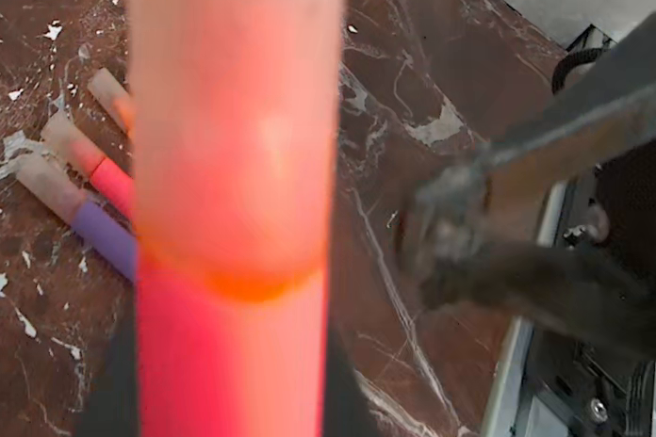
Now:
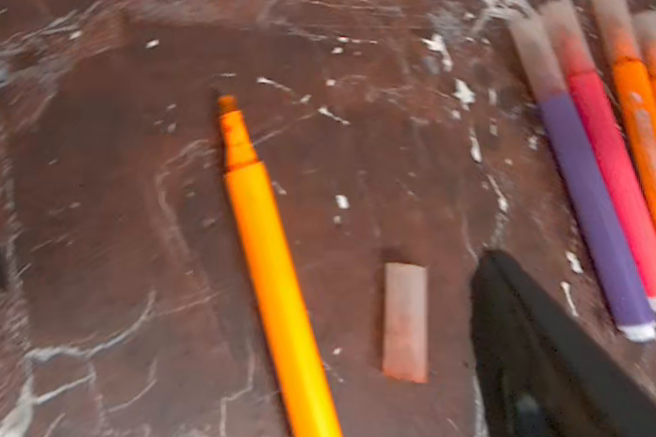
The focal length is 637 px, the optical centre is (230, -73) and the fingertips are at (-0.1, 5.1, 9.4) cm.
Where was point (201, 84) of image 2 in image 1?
out of view
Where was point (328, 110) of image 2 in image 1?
out of view
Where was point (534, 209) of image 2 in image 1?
[108, 326]
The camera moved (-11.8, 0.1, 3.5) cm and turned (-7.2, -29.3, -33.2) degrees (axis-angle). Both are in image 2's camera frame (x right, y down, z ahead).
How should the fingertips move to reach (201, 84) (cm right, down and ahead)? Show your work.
In image 1: out of view, so can't triangulate
Estimated depth ≈ 25.6 cm
Right of the camera ≈ -1.2 cm
Down from the camera ≈ 5.9 cm
Offset = (right, down, depth) - fingertips = (-1.2, 5.9, 25.6) - (-0.1, 5.1, 9.4) = (-1.1, 0.8, 16.2) cm
If I closed now, would that point be between the fingertips? no
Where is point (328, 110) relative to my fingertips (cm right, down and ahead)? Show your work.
In image 1: out of view, so can't triangulate
Estimated depth ≈ 27.2 cm
Right of the camera ≈ 4.2 cm
Down from the camera ≈ 7.3 cm
Offset = (right, down, depth) - fingertips = (4.2, 7.3, 27.2) - (-0.1, 5.1, 9.4) = (4.3, 2.2, 17.8) cm
If I closed now, would that point be between the fingertips? no
